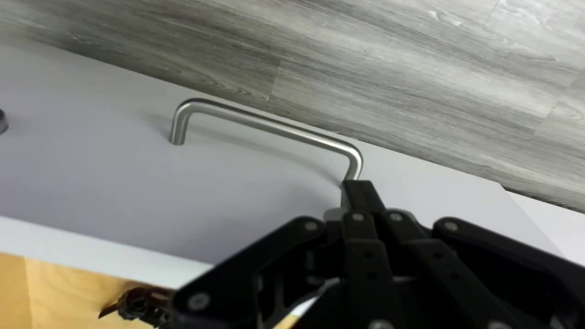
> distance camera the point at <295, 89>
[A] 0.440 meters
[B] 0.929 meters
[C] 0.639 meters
[B] 0.929 meters
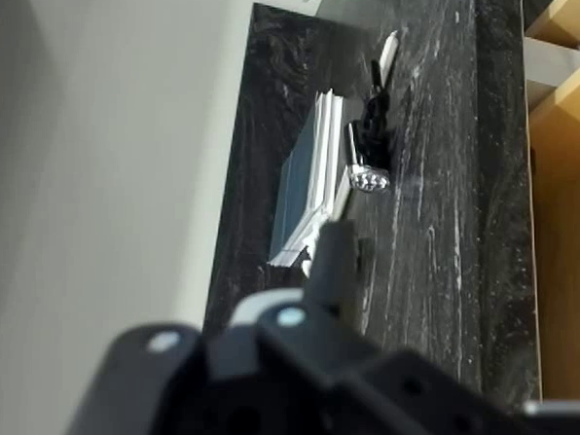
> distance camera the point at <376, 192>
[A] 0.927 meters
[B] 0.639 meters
[B] 0.639 meters
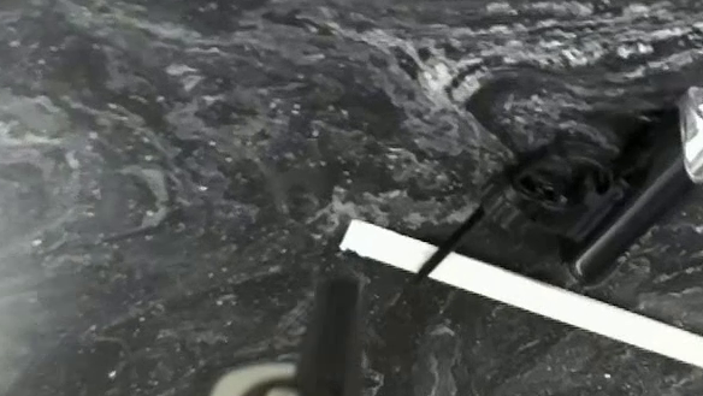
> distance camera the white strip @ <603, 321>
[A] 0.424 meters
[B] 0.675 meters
[A] 0.424 meters
